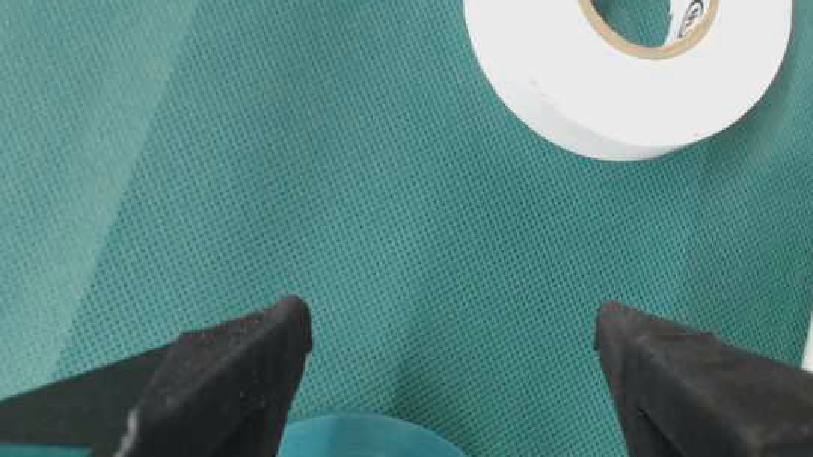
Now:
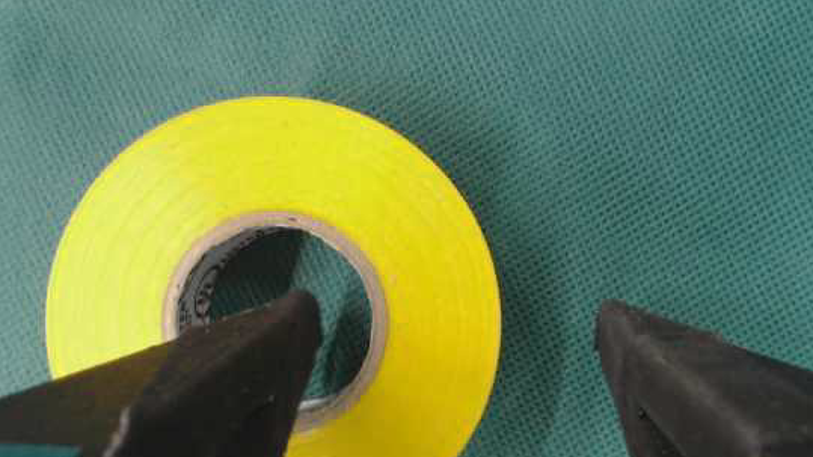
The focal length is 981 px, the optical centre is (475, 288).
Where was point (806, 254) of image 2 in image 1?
out of view
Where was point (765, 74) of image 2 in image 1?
out of view
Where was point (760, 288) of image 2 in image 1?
out of view
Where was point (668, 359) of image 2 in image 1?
on the gripper
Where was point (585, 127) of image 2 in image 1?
out of view
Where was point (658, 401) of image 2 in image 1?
on the gripper
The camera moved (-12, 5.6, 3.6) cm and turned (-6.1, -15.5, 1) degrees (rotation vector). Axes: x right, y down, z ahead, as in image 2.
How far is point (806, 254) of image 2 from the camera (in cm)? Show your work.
Match in image 1: out of view, so can't triangulate
Depth ≈ 18.0 cm
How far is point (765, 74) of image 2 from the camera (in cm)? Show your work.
Match in image 1: out of view, so can't triangulate
Depth ≈ 17.9 cm
